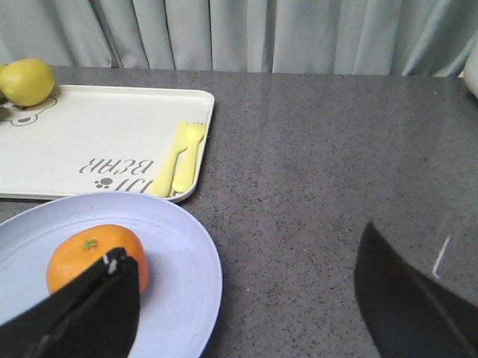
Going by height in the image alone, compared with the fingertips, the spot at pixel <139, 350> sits lower.
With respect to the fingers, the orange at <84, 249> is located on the left.
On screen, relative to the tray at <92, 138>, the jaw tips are lower.
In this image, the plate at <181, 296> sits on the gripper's left.
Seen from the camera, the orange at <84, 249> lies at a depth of 27 cm.
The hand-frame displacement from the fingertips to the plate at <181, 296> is 5 cm left, 13 cm down and 15 cm forward.
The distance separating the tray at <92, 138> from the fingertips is 44 cm.
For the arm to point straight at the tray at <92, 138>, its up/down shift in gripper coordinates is 6 cm down.
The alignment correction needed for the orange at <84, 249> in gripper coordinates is 12 cm left and 8 cm down.
